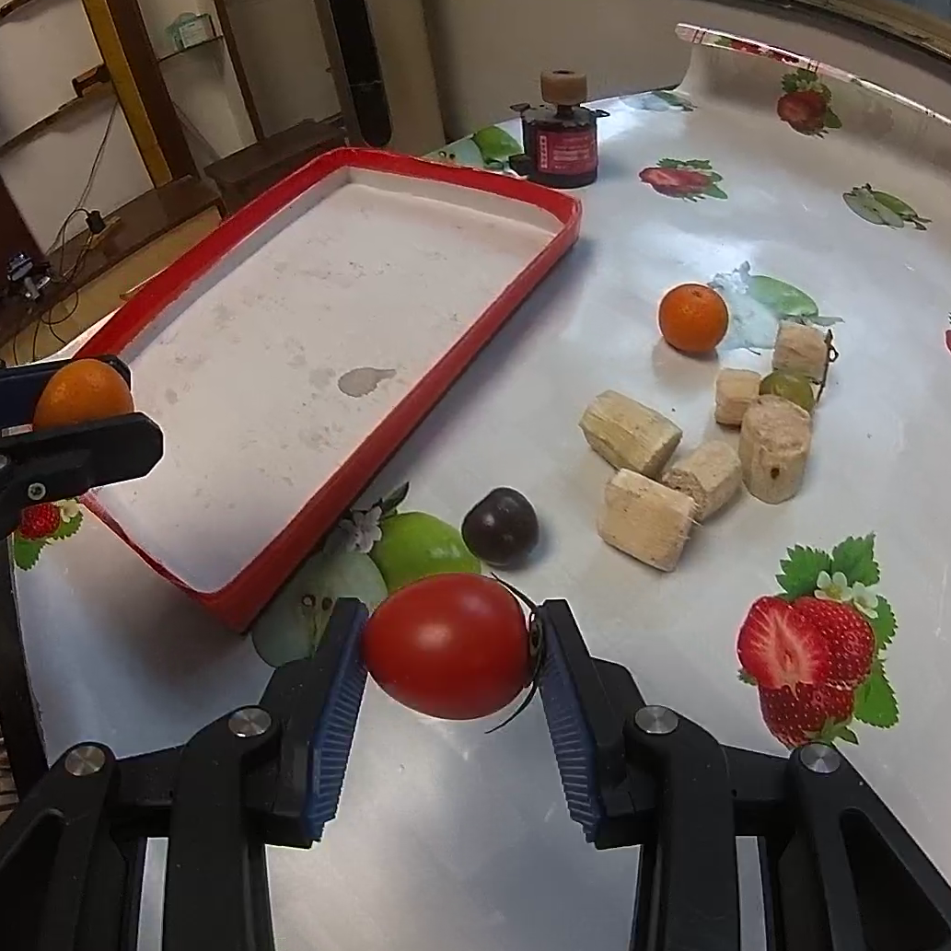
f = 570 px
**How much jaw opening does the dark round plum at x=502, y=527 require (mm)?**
27 mm

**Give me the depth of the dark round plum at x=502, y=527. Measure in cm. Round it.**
20 cm

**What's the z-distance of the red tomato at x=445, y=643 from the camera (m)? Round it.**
0.10 m

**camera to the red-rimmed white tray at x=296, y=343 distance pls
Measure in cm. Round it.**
30 cm

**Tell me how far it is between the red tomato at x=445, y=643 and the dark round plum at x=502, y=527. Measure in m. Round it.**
0.10 m

